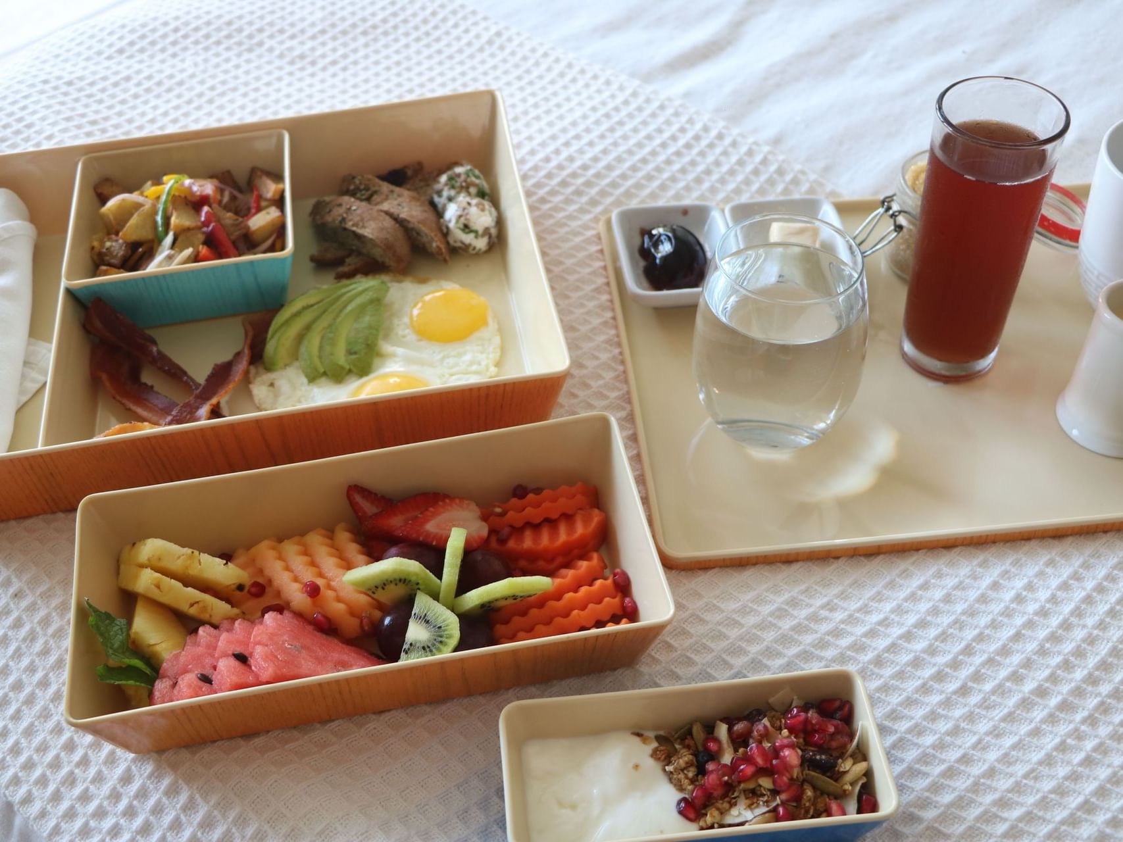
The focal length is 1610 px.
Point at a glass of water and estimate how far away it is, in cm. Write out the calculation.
Location: (781, 330)
Edge pixels: (766, 451), (795, 216)
Apparent size = √((795 − 766)² + (451 − 216)²) = 237 px
Real size ≈ 10.4 cm
Distance from the camera = focal length × real size ÷ apparent size = 1610 × 10.4 ÷ 237 = 70.6 cm
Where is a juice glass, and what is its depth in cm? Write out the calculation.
Location: (977, 220)
Edge pixels: (939, 377), (1011, 79)
Apparent size = √((1011 − 939)² + (377 − 79)²) = 307 px
Real size ≈ 13.8 cm
Distance from the camera = focal length × real size ÷ apparent size = 1610 × 13.8 ÷ 307 = 72.4 cm
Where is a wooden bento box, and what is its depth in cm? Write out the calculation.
Location: (325, 504)
Edge pixels: (73, 630), (643, 522)
Apparent size = √((643 − 73)² + (630 − 522)²) = 580 px
Real size ≈ 24.8 cm
Distance from the camera = focal length × real size ÷ apparent size = 1610 × 24.8 ÷ 580 = 68.8 cm
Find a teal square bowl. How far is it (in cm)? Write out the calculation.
Location: (191, 277)
Edge pixels: (63, 266), (290, 203)
Apparent size = √((290 − 63)² + (266 − 203)²) = 236 px
Real size ≈ 12.1 cm
Distance from the camera = focal length × real size ÷ apparent size = 1610 × 12.1 ÷ 236 = 82.5 cm
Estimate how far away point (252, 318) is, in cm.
83.5
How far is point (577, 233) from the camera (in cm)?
88.6
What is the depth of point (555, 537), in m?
0.707
